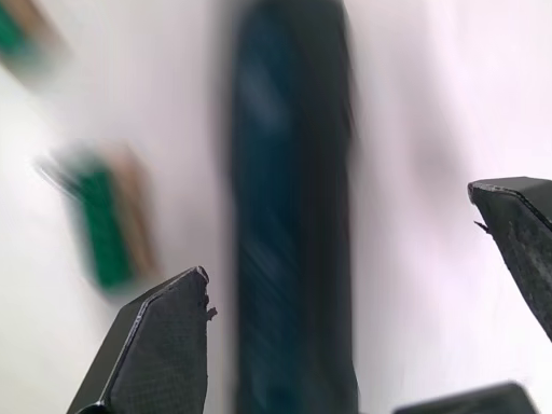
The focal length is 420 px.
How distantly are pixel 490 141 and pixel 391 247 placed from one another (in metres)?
0.042

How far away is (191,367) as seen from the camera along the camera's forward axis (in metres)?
0.090

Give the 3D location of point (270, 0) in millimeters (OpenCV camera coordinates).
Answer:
(-2, -59, 123)

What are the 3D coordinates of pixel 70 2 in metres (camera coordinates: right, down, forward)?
(-0.069, -0.069, 0.146)

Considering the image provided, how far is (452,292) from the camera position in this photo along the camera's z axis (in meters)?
0.119

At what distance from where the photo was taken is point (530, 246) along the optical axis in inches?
3.00

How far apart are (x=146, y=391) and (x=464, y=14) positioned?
0.412 feet

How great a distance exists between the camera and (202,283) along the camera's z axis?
0.109 m

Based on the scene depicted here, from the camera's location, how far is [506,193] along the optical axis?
3.26 inches

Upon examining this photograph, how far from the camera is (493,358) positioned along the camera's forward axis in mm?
116

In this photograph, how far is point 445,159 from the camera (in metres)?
0.121

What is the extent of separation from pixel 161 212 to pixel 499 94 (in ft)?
0.362

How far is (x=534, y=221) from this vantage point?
0.073m

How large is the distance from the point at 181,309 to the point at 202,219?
4.8 cm

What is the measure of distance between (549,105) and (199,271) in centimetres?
10.8

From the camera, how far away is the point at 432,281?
0.396 ft

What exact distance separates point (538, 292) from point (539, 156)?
0.181ft

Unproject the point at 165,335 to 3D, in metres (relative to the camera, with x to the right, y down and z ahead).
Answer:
(-0.022, 0.026, 0.084)
